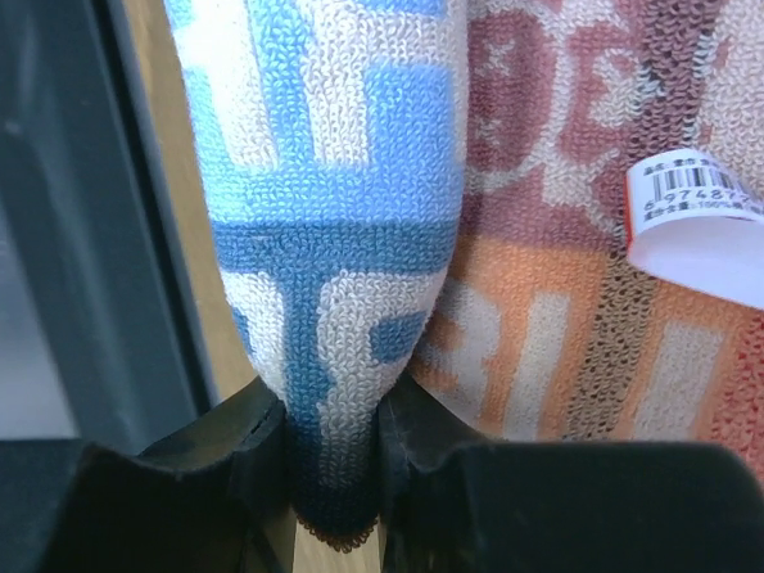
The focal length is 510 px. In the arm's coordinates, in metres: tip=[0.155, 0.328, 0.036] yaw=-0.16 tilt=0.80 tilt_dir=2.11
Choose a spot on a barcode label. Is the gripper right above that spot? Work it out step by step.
Barcode label: pixel (696, 211)
Spot straight below the gripper: (362, 337)
Error right in the image ≈ 0.082 m
Error up in the image ≈ 0.049 m
Image right, in the arm's axes = (cos(yaw), sin(yaw)) = (cos(-0.16), sin(-0.16)) = (0.987, -0.159)
Image up, in the arm's axes = (-sin(yaw), cos(yaw)) = (0.159, 0.987)
Move = error right · image right + error up · image up = 0.082 · (0.987, -0.159) + 0.049 · (0.159, 0.987) = (0.089, 0.035) m
Target = tip + move = (0.155, 0.328) + (0.089, 0.035) = (0.244, 0.363) m
Distance to move = √(0.089² + 0.035²) = 0.096 m
Lined up (within 0.02 m)? 0.096 ≥ 0.02, so no
